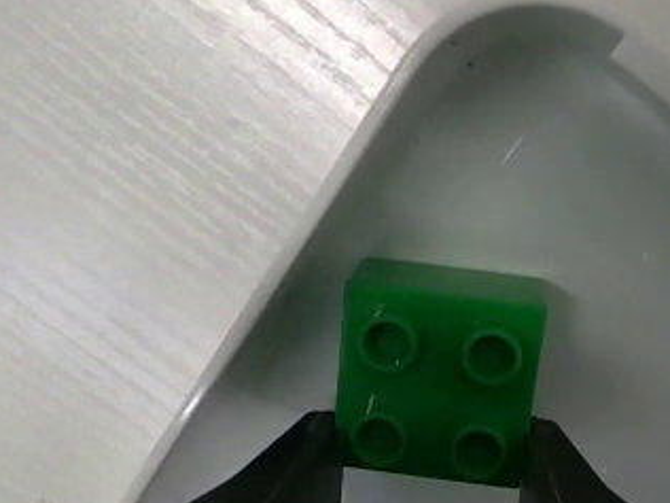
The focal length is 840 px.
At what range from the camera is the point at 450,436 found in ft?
0.433

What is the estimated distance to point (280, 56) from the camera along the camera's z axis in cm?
14.6

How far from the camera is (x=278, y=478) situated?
10.9 cm

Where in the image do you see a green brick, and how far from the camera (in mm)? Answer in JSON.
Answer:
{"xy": [444, 370], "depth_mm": 131}

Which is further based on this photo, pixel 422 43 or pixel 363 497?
pixel 363 497

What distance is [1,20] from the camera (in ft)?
0.507

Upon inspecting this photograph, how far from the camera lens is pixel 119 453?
0.546ft

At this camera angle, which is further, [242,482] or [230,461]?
[230,461]

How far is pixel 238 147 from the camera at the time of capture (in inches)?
5.93

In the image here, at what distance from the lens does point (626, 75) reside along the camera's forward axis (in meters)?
0.133

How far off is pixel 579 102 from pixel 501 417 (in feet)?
0.175

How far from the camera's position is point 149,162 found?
0.154 meters

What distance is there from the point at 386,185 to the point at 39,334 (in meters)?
0.073

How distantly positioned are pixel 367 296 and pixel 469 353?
1.8cm

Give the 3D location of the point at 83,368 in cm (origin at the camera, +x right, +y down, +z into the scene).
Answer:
(-4.7, 2.3, 16.5)

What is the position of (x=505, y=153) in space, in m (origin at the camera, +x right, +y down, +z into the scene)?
(0.029, -0.016, 0.141)

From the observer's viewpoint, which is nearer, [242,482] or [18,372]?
[242,482]
